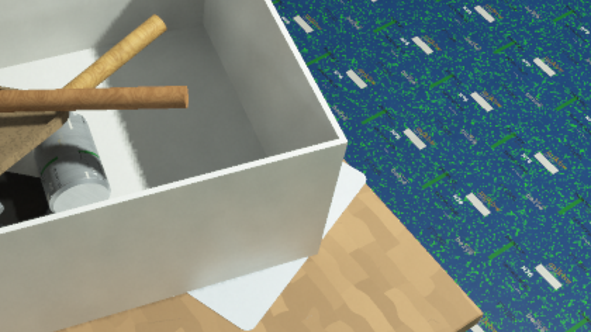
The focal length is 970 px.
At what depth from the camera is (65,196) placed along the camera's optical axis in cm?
110.0

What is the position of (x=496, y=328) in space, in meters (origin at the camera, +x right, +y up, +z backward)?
(0.384, -0.312, -1.921)

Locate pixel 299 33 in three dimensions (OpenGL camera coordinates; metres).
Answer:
(0.008, 0.317, -2.324)

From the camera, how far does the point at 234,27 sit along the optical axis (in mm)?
1228

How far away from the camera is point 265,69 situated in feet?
3.792

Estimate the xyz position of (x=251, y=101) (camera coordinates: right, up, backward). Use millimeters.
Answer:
(-57, 82, -1241)

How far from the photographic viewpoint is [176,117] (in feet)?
4.125

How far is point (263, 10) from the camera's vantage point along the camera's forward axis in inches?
43.59

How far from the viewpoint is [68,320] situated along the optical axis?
1.057m

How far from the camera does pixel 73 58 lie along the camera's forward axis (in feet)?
4.251

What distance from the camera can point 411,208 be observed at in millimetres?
2062

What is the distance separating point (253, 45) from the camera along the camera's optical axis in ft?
3.848
